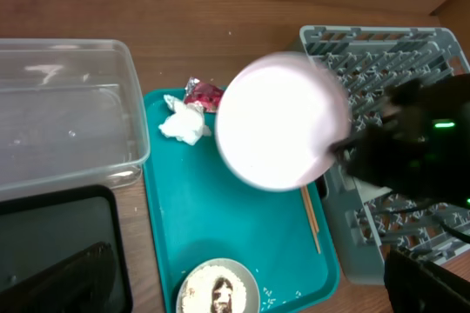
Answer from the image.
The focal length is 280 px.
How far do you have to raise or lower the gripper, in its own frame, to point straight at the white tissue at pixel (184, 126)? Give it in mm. Down: 89 millimetres
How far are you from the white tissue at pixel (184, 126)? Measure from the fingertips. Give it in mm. 401 millimetres
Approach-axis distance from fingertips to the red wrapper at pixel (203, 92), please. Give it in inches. 16.8 inches
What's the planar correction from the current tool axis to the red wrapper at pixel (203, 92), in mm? Left: 85 millimetres, then down: 45 millimetres
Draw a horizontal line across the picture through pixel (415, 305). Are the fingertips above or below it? Above
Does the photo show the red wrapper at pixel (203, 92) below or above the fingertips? Above
